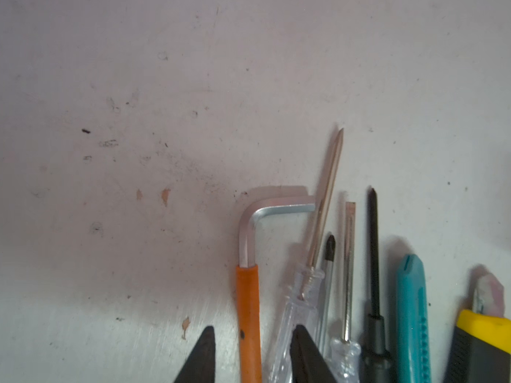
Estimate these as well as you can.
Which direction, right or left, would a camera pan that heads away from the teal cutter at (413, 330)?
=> left
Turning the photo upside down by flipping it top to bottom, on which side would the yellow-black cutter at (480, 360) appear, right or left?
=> right
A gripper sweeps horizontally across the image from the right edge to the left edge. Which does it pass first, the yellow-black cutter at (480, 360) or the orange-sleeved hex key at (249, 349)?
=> the yellow-black cutter
